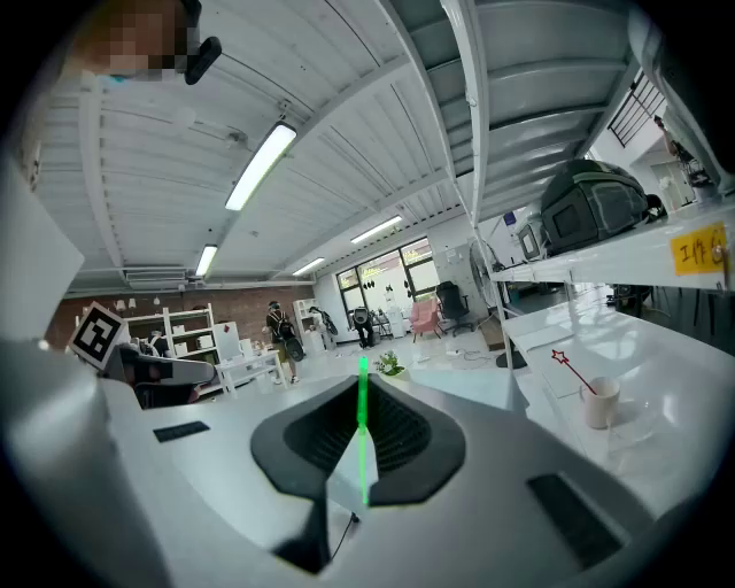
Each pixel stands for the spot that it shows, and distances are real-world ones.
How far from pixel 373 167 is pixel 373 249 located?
9.281ft

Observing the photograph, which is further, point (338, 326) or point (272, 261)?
point (338, 326)

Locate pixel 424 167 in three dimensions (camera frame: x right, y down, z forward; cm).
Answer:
(90.8, -197.3, 234.9)

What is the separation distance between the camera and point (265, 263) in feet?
14.065

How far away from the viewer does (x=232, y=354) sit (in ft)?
10.687

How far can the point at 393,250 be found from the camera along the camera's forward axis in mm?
4761

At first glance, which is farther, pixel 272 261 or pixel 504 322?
pixel 272 261

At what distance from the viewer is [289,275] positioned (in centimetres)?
509.3

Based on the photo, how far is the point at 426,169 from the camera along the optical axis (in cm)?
241.2

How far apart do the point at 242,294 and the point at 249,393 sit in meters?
2.692

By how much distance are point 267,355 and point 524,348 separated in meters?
2.637

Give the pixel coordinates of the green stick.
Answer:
(362, 419)

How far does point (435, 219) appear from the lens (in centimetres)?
421.3

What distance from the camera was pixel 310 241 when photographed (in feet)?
13.000

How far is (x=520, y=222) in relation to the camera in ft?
2.116

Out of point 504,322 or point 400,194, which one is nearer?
point 504,322

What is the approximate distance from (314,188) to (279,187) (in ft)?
1.638

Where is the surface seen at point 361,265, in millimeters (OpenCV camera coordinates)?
(-184, -749, 5140)
